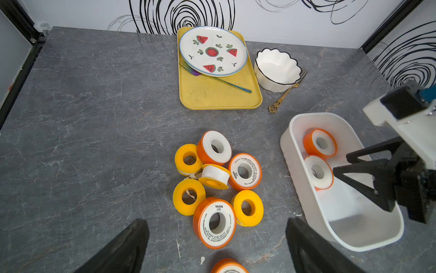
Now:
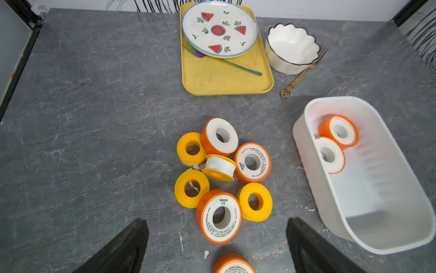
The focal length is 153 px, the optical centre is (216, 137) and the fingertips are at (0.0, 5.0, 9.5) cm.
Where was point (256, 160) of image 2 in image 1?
[248, 169]
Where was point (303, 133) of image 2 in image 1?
[289, 145]
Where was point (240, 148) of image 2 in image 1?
[233, 158]
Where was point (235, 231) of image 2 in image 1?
[230, 236]
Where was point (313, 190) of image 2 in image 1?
[299, 197]
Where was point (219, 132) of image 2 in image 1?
[214, 143]
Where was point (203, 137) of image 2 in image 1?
[199, 148]
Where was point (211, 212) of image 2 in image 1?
[208, 218]
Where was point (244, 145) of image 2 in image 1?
[237, 155]
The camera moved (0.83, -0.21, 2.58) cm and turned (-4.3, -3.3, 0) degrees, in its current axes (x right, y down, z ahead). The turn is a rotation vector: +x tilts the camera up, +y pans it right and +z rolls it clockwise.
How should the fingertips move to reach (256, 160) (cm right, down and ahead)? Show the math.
In image 1: (248, 169)
Lens distortion: small
With the camera's turn undone = (248, 169) rotated by (4.3, 3.3, 0) degrees = (257, 158)
Shift in y = 158 - 160 = -2 px, too small to triangulate
Estimated depth ≈ 30.0 cm
Right of the camera ≈ 8.0 cm
Down from the camera ≈ 4.1 cm
From the fingertips = (right, down, depth) - fingertips = (8.0, 4.1, 30.0) - (0.0, 5.0, 9.5) = (8.0, -0.9, 20.5) cm
Would closing now pinch that exact spot? no
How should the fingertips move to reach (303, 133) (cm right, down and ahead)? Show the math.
In image 1: (289, 145)
Lens distortion: small
With the camera's turn undone = (289, 145) rotated by (4.3, 3.3, 0) degrees = (300, 134)
Shift in x = 300 - 303 = -3 px, too small to triangulate
Estimated depth ≈ 29.3 cm
Right of the camera = (x - centre x) × depth / focal length = (303 - 216) × 29.3 / 153 = 16.7 cm
Down from the camera = (y - centre y) × depth / focal length = (133 - 137) × 29.3 / 153 = -0.8 cm
From the fingertips = (right, down, depth) - fingertips = (16.7, -0.8, 29.3) - (0.0, 5.0, 9.5) = (16.7, -5.8, 19.8) cm
Would closing now pinch that exact spot? no
